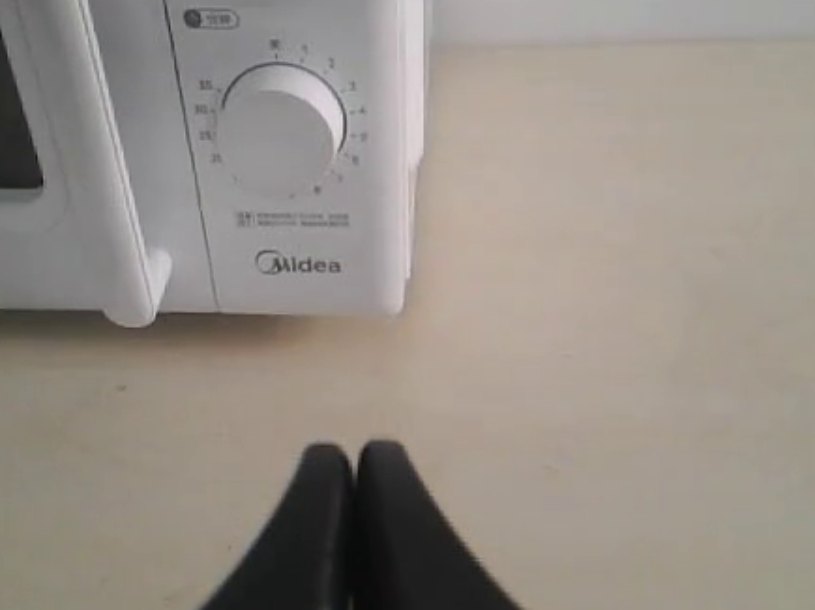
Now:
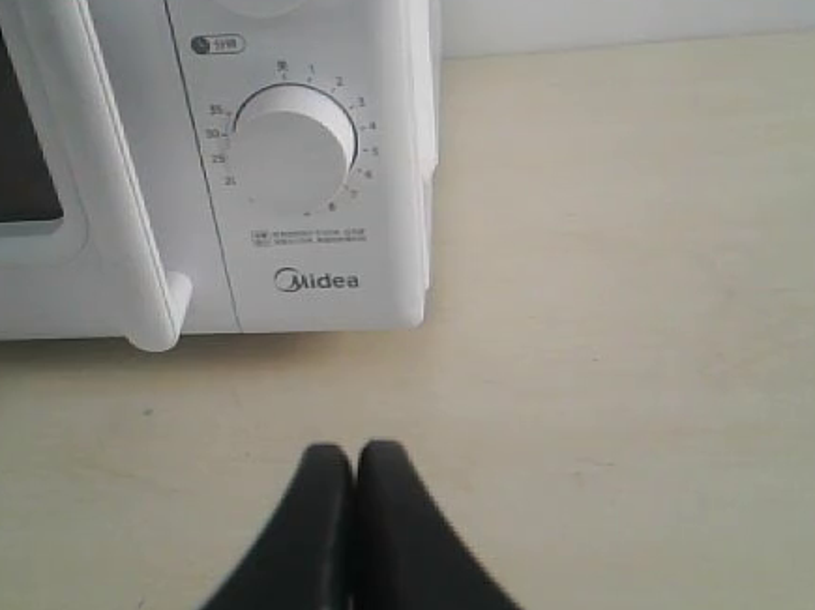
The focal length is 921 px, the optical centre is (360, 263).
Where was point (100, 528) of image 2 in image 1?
[67, 502]
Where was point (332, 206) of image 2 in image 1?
[317, 190]
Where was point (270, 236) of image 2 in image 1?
[254, 217]
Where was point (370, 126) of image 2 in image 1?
[359, 110]
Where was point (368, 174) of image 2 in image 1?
[354, 160]
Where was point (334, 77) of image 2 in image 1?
[326, 59]
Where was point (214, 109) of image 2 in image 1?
[204, 84]
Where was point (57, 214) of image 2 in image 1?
[37, 183]
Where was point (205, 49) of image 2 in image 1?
[197, 23]
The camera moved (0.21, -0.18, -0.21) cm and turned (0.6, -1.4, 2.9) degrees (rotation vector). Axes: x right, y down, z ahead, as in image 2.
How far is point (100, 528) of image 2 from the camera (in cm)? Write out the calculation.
Same point in image 1: (67, 502)
Lens distortion: small
With the camera's turn undone = (67, 502) rotated by (-0.6, 1.4, -2.9) degrees = (103, 524)
Shift in y = 524 - 528 = -4 px, too small to triangulate
Depth ≈ 32.8 cm
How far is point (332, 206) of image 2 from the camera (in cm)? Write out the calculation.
Same point in image 1: (317, 190)
Lens distortion: small
With the camera's turn undone = (317, 190) rotated by (-0.6, 1.4, -2.9) degrees = (336, 201)
Shift in y = 201 - 206 = -5 px, too small to triangulate
Depth ≈ 34.5 cm
